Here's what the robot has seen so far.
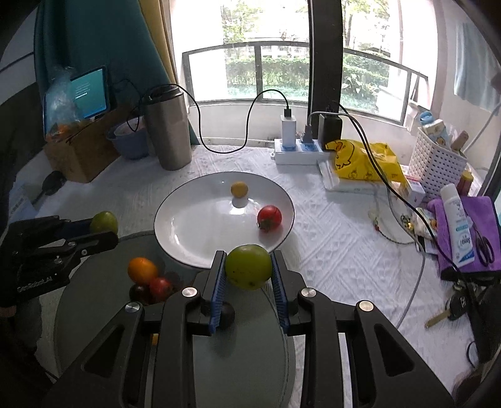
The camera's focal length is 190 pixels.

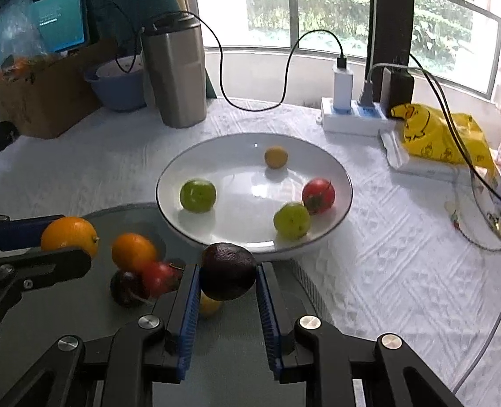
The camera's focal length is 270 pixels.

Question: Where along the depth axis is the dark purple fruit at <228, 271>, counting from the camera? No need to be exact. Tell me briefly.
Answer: 11 centimeters, roughly.

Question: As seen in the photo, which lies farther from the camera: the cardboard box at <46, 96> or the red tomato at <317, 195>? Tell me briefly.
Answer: The cardboard box, I'd say.

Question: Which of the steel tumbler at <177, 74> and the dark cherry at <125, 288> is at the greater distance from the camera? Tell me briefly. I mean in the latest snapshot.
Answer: The steel tumbler is further away.

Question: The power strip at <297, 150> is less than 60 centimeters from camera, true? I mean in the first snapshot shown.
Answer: yes

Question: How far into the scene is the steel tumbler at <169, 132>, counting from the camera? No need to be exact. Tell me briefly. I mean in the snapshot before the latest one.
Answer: It's 32 centimeters away.

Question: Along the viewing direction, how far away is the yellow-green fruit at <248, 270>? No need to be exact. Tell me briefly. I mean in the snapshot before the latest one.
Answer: About 11 centimeters from the camera.

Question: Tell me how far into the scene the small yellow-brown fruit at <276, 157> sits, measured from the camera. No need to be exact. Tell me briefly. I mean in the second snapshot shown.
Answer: I'd say 29 centimeters.

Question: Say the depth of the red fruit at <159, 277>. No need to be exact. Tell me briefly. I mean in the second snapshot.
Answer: Around 17 centimeters.

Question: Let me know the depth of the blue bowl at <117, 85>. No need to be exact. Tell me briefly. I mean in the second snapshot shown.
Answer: Its depth is about 39 centimeters.

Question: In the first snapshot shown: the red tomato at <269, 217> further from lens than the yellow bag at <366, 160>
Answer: no

